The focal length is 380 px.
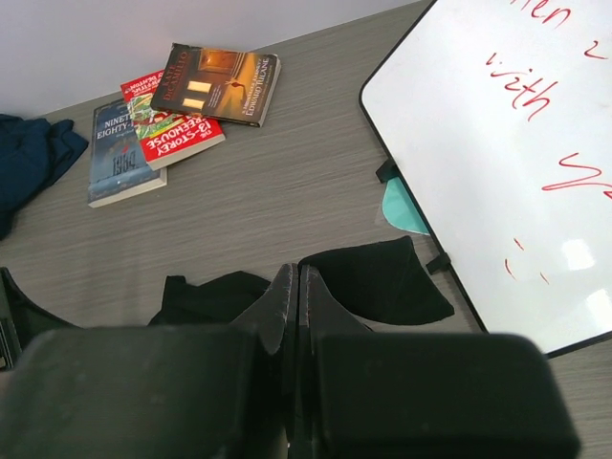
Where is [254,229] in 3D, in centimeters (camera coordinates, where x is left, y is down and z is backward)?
(7.7, 0.0, -54.7)

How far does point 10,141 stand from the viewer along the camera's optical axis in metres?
0.678

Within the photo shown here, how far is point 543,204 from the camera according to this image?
360 millimetres

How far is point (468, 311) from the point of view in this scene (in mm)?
435

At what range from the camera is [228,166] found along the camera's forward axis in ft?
1.968

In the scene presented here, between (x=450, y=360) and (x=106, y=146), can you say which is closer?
(x=450, y=360)

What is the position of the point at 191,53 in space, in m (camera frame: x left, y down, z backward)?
(0.202, -0.307, -0.649)

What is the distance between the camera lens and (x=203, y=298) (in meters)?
0.496

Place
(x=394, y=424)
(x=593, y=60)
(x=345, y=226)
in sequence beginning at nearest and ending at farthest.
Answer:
(x=394, y=424) → (x=593, y=60) → (x=345, y=226)

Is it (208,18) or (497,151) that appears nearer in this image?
(497,151)

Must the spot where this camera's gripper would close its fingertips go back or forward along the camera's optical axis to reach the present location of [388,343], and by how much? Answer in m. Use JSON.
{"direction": "back", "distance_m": 0.115}

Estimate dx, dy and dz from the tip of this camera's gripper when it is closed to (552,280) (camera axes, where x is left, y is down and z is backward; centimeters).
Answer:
(-23.5, 3.1, -20.2)

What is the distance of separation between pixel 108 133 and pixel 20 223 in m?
0.229

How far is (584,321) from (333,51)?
0.530 meters

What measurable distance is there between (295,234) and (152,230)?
9.36 inches

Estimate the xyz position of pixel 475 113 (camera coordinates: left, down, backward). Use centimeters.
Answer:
(-18.8, -13.0, -41.6)

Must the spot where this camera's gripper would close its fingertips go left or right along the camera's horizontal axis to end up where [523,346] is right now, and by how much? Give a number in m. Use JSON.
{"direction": "right", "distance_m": 0.023}

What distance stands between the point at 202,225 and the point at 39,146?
1.217 ft

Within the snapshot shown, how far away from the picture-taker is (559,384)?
1.273ft

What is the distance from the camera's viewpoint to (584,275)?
33.3 cm

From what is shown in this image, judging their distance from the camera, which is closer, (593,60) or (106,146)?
(593,60)

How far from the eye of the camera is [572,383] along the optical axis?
386 mm

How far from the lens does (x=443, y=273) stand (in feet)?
1.501

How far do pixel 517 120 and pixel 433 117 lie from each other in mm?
100

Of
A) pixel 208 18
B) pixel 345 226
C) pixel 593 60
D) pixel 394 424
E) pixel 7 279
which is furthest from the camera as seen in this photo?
pixel 208 18

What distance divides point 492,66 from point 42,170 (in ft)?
2.404

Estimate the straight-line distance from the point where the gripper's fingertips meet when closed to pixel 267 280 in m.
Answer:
0.366
